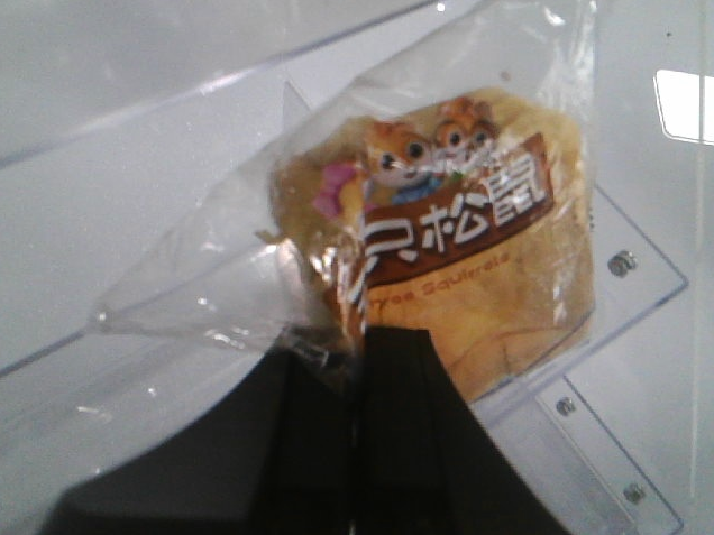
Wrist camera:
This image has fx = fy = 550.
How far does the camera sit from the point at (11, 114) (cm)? 31.4 cm
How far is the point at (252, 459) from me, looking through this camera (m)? 0.074 m
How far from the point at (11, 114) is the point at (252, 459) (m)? 0.323 m
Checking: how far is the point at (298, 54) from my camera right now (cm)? 35.7 cm
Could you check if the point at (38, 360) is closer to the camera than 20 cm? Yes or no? No
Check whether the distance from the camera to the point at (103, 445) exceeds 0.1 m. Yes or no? Yes
